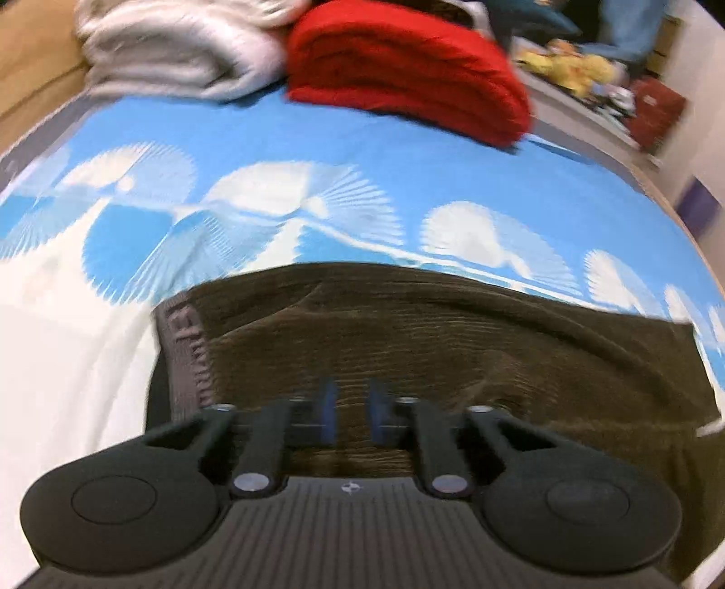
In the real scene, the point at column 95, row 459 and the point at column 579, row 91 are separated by 170.9 cm, point to point.
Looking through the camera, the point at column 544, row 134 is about 91.1 cm away.
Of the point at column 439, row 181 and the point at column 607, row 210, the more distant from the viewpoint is the point at column 607, row 210.
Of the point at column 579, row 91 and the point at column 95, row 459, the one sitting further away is the point at column 579, row 91.
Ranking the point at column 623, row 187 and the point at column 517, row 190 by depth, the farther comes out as the point at column 623, row 187.
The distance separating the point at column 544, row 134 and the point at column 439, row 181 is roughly 72.0 cm.
